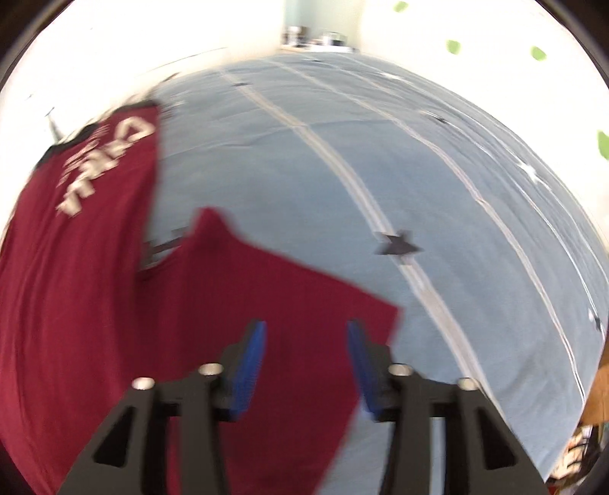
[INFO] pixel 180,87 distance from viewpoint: 49 cm
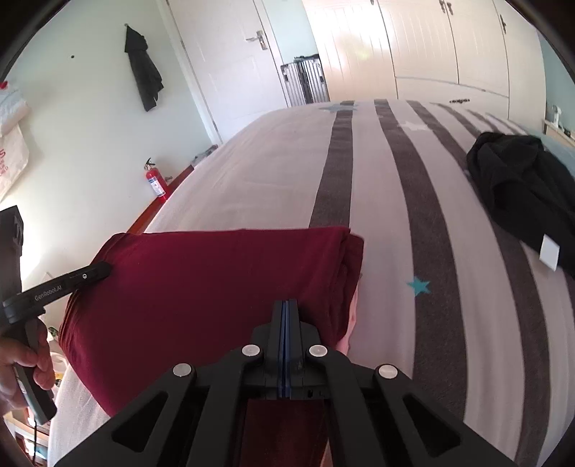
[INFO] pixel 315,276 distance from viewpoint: 12 cm
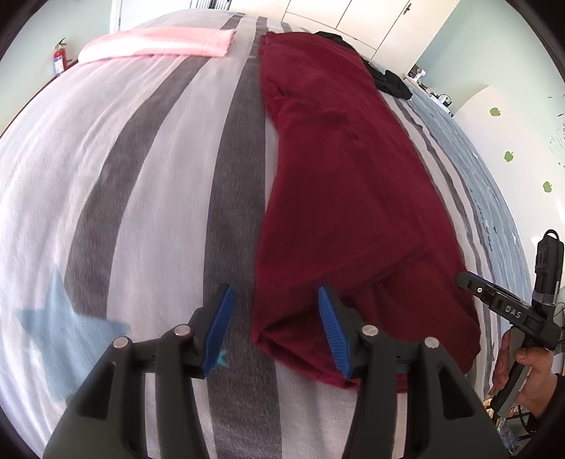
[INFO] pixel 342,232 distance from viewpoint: 15 cm
